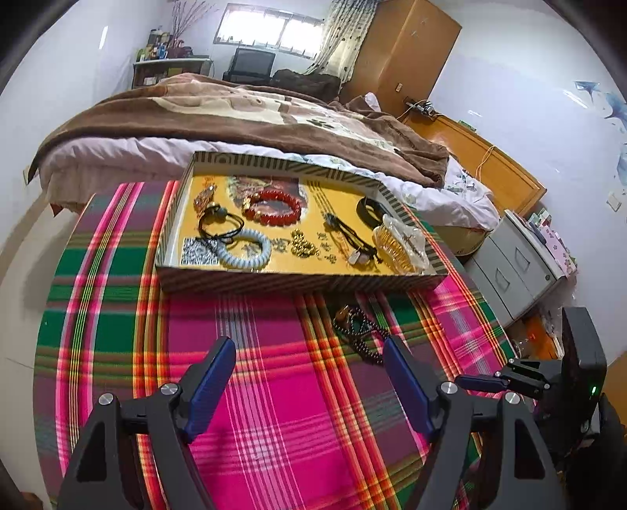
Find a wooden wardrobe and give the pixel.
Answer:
(403, 55)

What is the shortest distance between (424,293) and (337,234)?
0.139m

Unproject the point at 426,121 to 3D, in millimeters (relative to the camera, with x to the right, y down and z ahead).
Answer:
(1018, -1347, 1618)

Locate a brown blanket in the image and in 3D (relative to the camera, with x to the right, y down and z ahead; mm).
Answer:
[243, 114], at (-256, -606, 740)

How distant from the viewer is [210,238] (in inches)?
8.81

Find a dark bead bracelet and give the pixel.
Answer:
(358, 328)

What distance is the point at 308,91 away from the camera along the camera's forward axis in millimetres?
1818

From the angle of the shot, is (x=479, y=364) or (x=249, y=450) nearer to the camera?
(x=249, y=450)

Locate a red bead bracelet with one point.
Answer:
(272, 206)

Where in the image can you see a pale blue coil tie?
[247,249]

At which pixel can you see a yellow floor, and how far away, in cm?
[282,261], 24.4 cm

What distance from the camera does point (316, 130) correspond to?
831 mm

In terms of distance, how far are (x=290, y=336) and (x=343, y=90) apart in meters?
2.845

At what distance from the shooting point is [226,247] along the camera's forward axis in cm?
23.3

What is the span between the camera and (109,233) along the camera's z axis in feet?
0.637

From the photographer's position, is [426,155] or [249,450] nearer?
[249,450]

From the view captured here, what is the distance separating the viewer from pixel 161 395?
0.220ft

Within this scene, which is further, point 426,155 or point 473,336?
point 426,155

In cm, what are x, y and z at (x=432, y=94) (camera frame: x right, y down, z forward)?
(116.1, -172.1, 159.8)

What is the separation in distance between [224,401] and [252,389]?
0.073ft

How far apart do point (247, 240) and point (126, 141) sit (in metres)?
0.496

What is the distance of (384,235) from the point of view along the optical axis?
30.8cm

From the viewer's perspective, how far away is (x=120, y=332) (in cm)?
14.3
